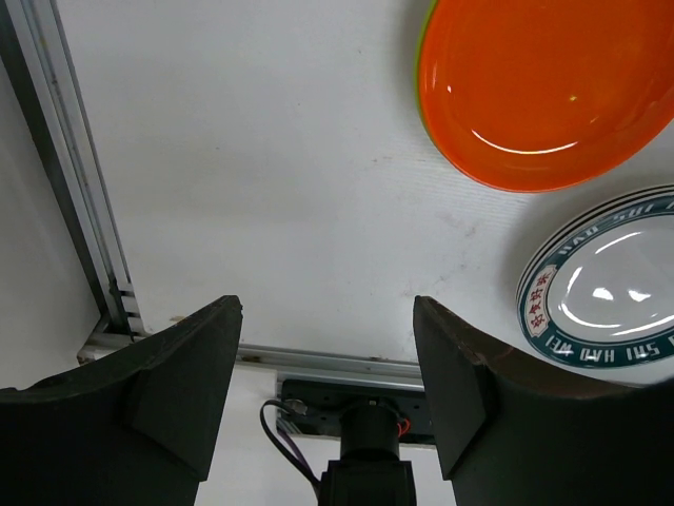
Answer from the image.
As seen in the photo, which lies farther from the camera: the spot at 223,420 or the spot at 35,158? Format: JSON
=> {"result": "spot at 223,420"}
Need depth of the spot at 358,298 from the camera. Measure in mm. Format: JSON
=> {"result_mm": 367}
I'd like to know which is nearer the camera: the spot at 183,391 or the spot at 608,158. Format: JSON
=> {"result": "spot at 183,391"}
